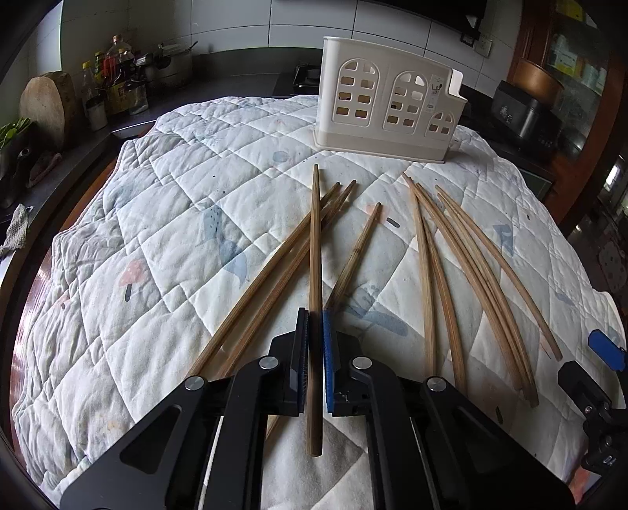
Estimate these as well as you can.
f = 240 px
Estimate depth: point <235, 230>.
18.3cm.
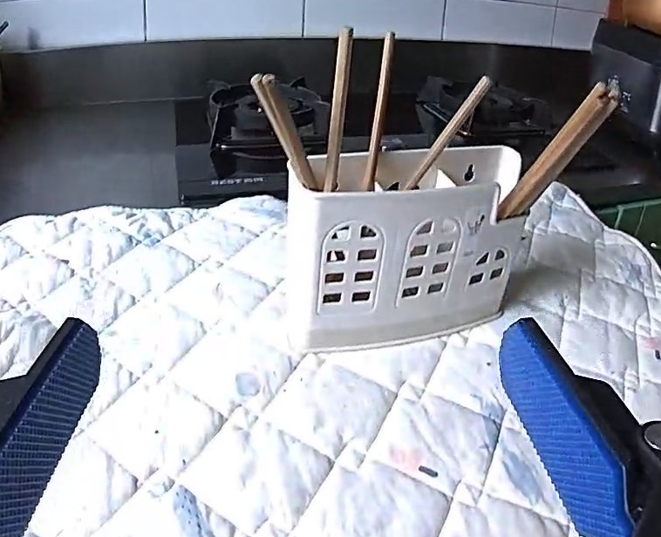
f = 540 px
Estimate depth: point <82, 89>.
95.9cm.
